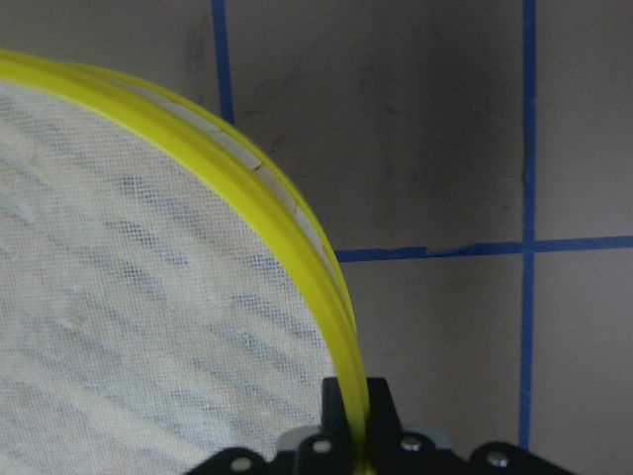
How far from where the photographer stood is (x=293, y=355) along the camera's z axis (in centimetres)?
15.6

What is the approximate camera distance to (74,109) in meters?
0.14

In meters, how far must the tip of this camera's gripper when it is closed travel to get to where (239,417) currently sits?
0.04

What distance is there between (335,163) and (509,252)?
0.531 ft

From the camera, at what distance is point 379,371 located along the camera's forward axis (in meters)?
0.40

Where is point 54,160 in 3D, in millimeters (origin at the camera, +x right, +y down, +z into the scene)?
(-84, -23, 144)

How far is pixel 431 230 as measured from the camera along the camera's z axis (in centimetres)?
37.6

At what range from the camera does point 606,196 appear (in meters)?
0.37

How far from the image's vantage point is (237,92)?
0.36m

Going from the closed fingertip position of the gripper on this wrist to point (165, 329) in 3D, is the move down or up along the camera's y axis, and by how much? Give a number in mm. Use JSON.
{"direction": "up", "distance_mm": 28}

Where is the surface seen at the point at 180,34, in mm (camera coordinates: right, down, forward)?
(-109, -154, 351)

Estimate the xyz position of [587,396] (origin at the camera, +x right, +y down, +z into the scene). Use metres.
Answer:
(0.233, 0.142, 0.400)

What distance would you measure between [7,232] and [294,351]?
103 millimetres

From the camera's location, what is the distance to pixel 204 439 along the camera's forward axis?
0.16 m

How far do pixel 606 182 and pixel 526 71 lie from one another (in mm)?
111

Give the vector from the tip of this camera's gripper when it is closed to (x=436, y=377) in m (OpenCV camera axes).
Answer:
(0.089, 0.065, 0.239)

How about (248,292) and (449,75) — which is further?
(449,75)

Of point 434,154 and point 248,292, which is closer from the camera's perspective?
point 248,292

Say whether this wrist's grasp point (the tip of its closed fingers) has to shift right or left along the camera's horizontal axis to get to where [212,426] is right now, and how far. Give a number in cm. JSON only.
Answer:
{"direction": "left", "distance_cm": 5.0}

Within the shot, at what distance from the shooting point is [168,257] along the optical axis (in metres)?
0.15

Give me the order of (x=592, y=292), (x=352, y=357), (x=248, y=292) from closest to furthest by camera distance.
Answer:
(x=352, y=357), (x=248, y=292), (x=592, y=292)

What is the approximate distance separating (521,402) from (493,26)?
315 mm

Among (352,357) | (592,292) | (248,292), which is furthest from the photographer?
(592,292)

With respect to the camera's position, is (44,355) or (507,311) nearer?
(44,355)

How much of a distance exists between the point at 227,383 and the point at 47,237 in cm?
7.7

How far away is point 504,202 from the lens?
371 mm
